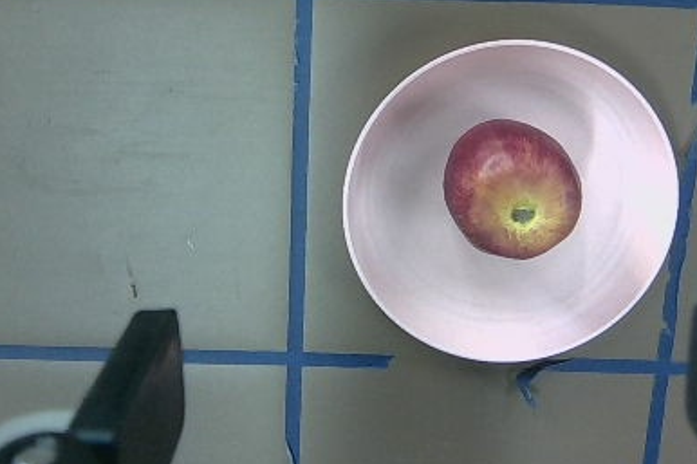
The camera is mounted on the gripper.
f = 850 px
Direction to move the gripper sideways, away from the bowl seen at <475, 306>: left.
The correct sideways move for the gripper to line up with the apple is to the right.
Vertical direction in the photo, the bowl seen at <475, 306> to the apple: up.
